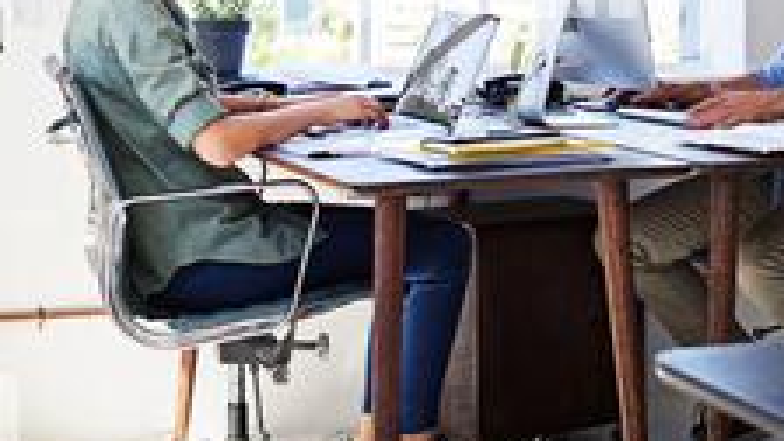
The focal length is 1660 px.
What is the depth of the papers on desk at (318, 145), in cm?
311.5
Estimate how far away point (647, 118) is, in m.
3.63
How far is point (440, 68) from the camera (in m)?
3.36
